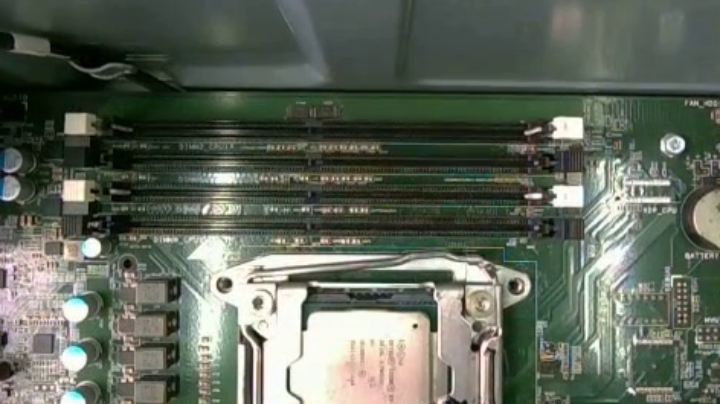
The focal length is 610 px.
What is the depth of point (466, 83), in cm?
19.2
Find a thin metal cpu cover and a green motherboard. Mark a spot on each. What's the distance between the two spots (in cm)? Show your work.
Thin metal cpu cover: pixel (340, 374), depth ≈ 18.7 cm
Green motherboard: pixel (656, 334), depth ≈ 19.6 cm
Gap in the image plane ≈ 10.3 cm
Depth gap = 19.6 − 18.7 = 0.9 cm
Distance = √(gap in the image plane² + depth gap²) = √(10.3² + 0.9²) = 10.3 cm
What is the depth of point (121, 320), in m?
0.194
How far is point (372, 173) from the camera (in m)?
0.195
